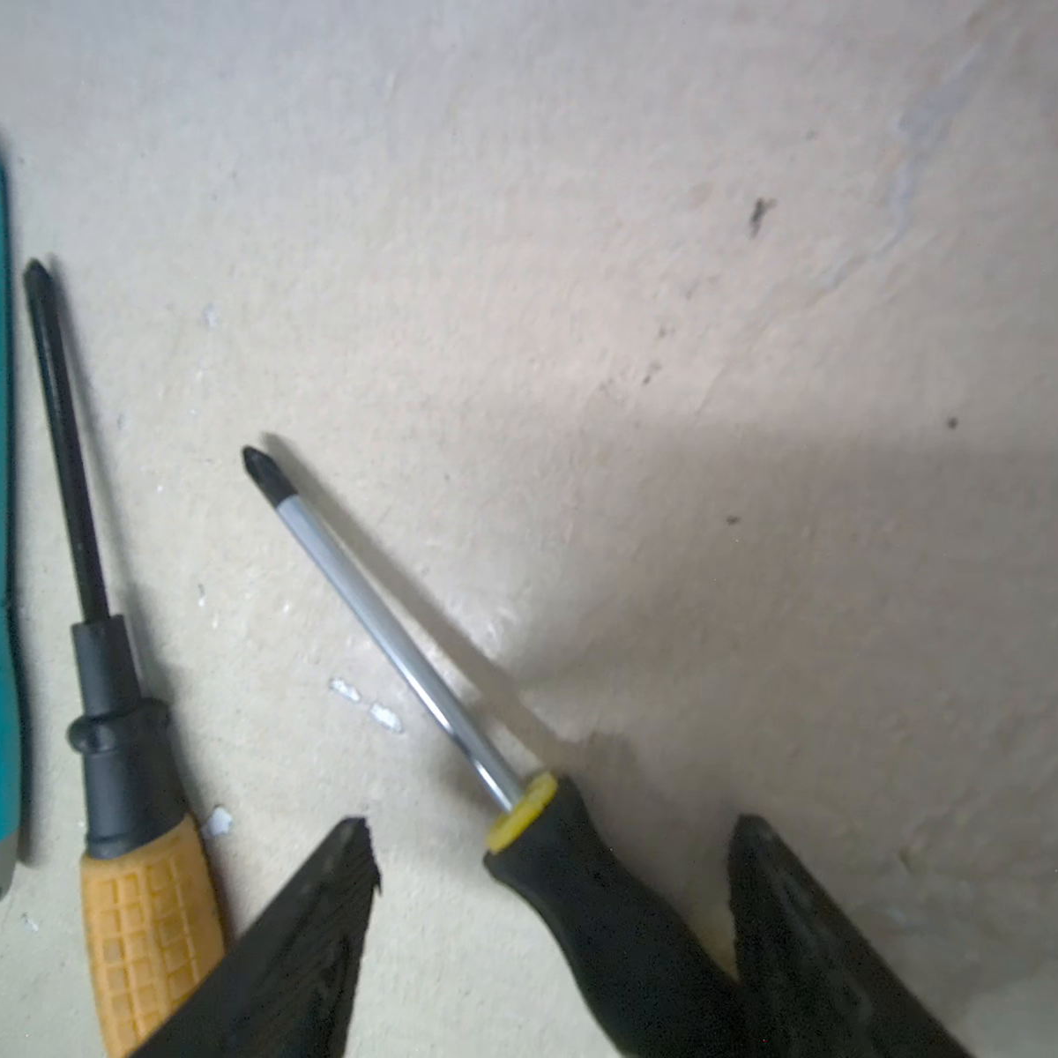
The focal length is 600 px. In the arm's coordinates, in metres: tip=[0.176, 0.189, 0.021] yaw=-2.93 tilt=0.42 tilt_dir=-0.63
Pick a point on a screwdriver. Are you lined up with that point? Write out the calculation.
Screwdriver: at (663, 1001)
Where the gripper would land: (544, 863)
Offset right in the image ≈ 0.020 m
Offset up in the image ≈ -0.013 m
Image right, in the arm's axes = (cos(yaw), sin(yaw)) = (cos(-2.93), sin(-2.93)) = (-0.978, -0.210)
Image up, in the arm's axes = (-sin(yaw), cos(yaw)) = (0.210, -0.978)
Move = offset right × image right + offset up × image up = 0.020 × (-0.978, -0.210) + (-0.013) × (0.210, -0.978) = (-0.022, 0.009) m
Target = tip + move = (0.176, 0.189) + (-0.022, 0.009) = (0.154, 0.198) m
Distance to move = √((-0.022)² + 0.009²) = 0.024 m
Lined up (within 0.02 m)? 0.024 ≥ 0.02, so no
